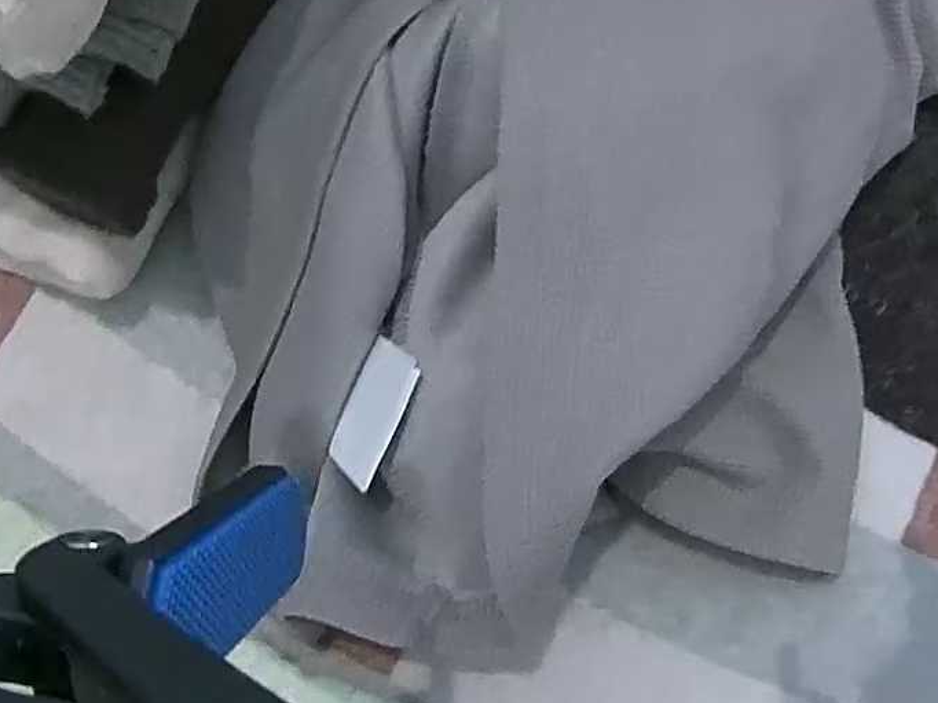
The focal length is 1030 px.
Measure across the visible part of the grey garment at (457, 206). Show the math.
True span ≈ 21.6 cm
Opposite edges: (204, 143), (843, 303)
Span in the image = √((843 − 204)² + (303 − 143)²) = 659 px
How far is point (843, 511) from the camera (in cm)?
30.2
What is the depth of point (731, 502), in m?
0.291
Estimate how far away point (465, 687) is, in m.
0.293
